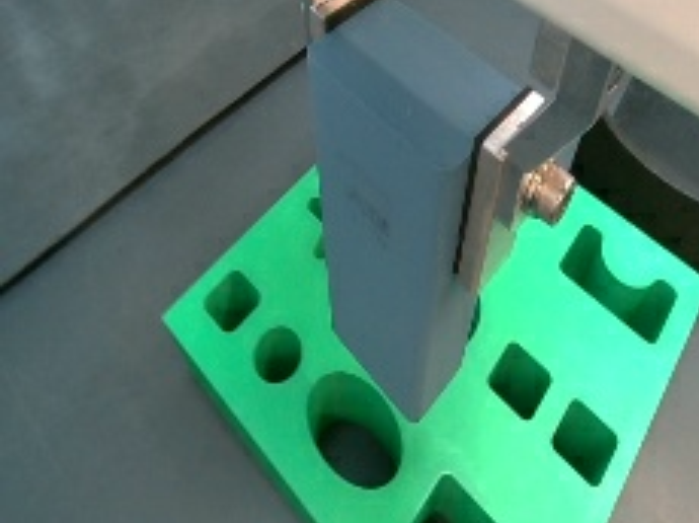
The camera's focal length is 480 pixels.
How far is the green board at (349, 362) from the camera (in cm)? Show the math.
True span ~ 24.3 cm
Opposite edges: (190, 292), (624, 482)
Span in pixels = sqrt((624 - 190)**2 + (482 - 292)**2) = 474 px
Depth = focal length * true span / span in pixels = 480 * 24.3 / 474 = 24.6 cm
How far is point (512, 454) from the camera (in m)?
0.24
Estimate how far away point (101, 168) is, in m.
0.36
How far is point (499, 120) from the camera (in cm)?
11.2
